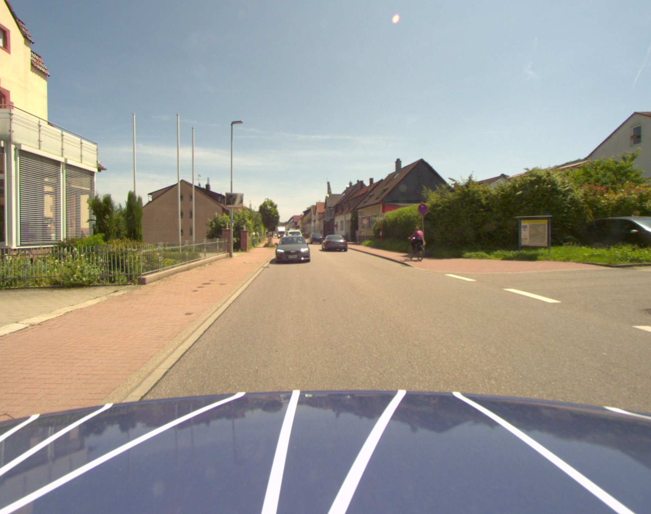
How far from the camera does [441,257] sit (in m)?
16.6

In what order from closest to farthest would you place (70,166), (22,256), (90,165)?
(22,256), (70,166), (90,165)

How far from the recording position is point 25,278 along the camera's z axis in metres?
8.39

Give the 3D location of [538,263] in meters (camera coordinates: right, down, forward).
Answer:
(8.46, 0.21, 13.47)

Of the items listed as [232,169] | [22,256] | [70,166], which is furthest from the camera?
[232,169]

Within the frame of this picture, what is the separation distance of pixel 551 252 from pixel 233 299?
13959mm

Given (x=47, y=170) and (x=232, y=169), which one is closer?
(x=47, y=170)

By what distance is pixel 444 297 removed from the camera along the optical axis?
8019mm

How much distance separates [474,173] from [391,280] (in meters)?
9.11

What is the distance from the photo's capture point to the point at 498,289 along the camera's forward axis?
9073mm

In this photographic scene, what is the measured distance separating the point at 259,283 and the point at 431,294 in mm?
5285

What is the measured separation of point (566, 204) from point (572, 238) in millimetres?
1809

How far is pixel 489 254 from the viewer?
50.9 ft

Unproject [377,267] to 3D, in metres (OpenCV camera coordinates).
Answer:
(2.36, 0.45, 14.90)

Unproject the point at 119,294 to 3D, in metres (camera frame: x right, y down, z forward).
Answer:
(-5.37, 0.97, 7.75)

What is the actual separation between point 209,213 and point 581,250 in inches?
1802

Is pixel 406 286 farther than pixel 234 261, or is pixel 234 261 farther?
pixel 234 261

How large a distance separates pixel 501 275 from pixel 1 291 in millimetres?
15661

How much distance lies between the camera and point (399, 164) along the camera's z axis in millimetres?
40513

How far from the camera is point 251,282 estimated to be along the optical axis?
34.4 ft

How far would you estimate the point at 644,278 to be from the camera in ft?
32.1

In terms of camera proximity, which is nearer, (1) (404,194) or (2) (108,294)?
(2) (108,294)

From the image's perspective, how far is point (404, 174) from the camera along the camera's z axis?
3721cm
